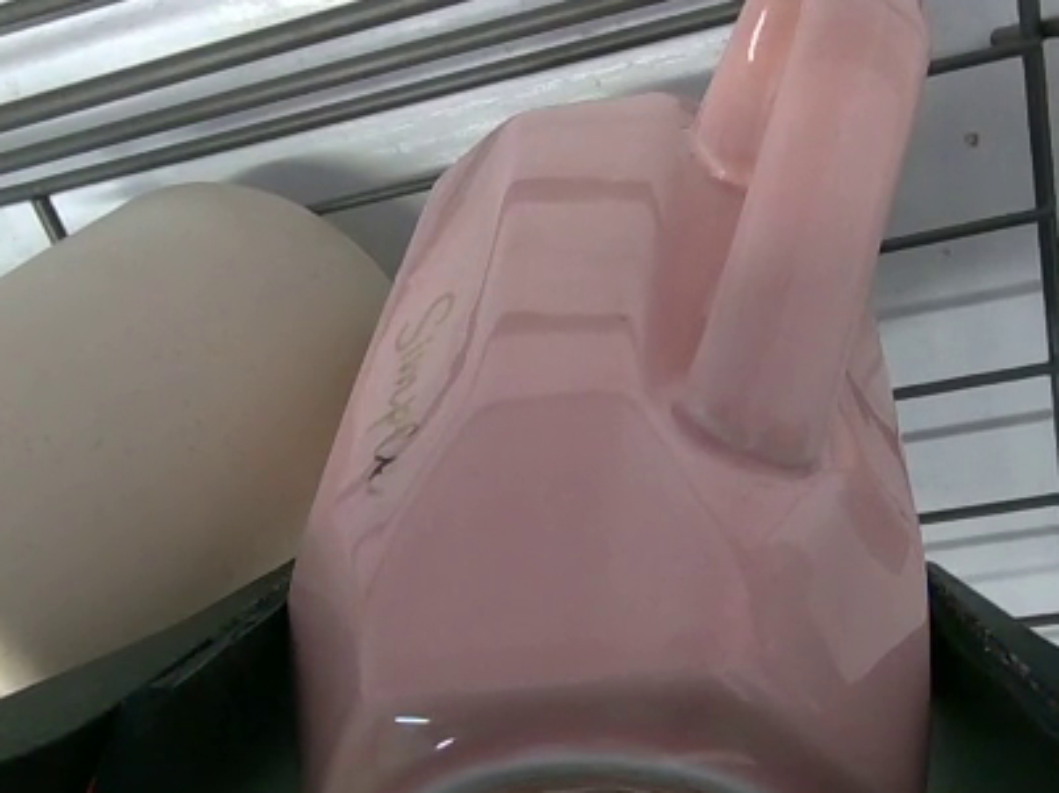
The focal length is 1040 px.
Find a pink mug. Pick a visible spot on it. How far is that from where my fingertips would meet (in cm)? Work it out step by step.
Where the fingertips would meet: at (624, 577), depth: about 14.9 cm
Pink mug: at (607, 604), depth: about 9.3 cm
Forward = object depth - fingertip depth = 9.3 - 14.9 = -5.6 cm
Right of the fingertips: about 0.1 cm
Down from the fingertips: about -0.4 cm
Distance = sqrt(forward^2 + right^2 + down^2) = sqrt((-5.6)^2 + 0.1^2 + (-0.4)^2) = 5.6 cm
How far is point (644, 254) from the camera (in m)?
0.113
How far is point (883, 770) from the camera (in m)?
0.100
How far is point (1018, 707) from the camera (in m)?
0.098
